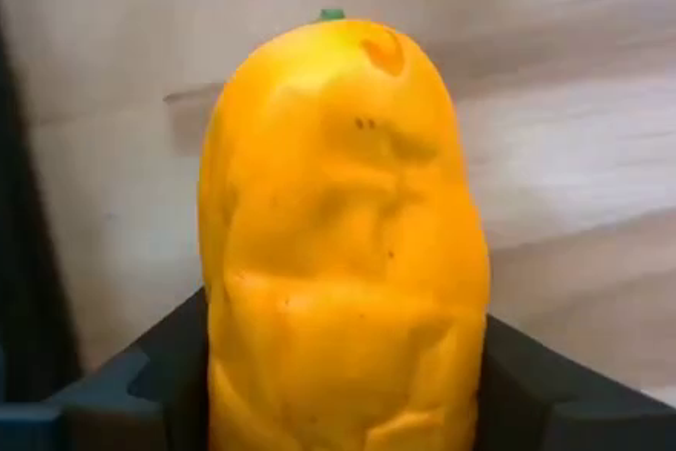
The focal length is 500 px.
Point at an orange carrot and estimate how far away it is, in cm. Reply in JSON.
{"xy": [344, 258], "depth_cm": 7.0}
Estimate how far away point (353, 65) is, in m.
0.070
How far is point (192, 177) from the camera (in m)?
0.128
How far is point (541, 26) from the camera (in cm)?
10.1
